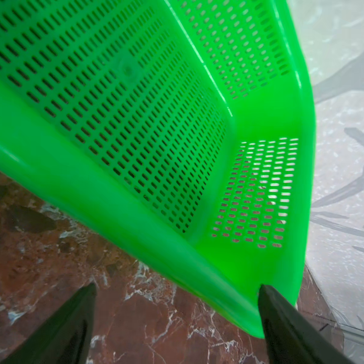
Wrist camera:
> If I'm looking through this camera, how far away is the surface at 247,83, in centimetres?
Somewhere near 25.6 cm.
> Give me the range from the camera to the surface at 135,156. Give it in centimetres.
Around 17.4 cm.
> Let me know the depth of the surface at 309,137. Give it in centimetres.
I'd say 23.4 cm.
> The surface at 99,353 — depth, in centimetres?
It's 14.5 cm away.
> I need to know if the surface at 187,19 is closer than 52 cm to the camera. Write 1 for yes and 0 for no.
1
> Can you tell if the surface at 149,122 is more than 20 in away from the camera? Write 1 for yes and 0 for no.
0
